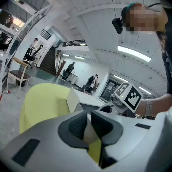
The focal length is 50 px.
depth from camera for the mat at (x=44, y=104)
6.5in or so.
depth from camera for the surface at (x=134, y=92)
4.1in or so.
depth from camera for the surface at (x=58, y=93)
13.2in or so.
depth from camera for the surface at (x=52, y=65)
142.1in or so.
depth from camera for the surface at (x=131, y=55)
59.6in or so.
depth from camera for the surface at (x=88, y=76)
150.1in or so.
